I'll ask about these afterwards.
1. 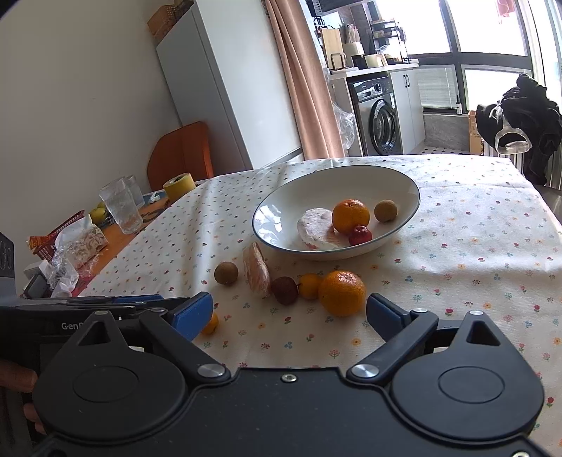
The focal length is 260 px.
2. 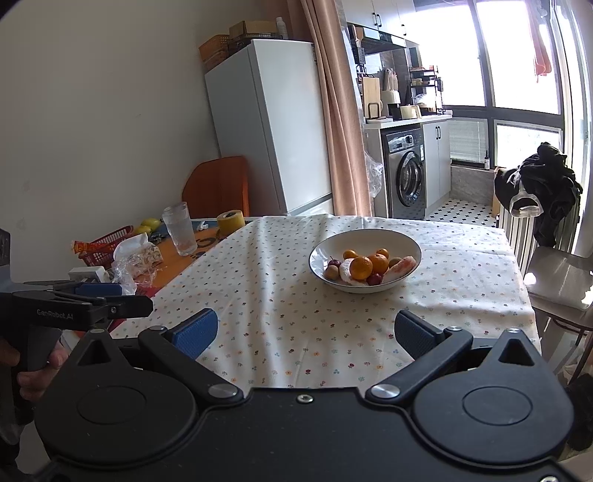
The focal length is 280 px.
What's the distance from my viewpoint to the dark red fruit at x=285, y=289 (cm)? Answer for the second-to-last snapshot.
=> 23.5 centimetres
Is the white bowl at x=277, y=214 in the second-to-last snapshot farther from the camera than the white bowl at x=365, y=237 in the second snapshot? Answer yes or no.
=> No
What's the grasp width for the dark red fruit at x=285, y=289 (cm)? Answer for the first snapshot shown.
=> 2.3 centimetres
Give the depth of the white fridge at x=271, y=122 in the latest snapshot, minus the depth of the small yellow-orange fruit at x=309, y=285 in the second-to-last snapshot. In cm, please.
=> 91.7 centimetres
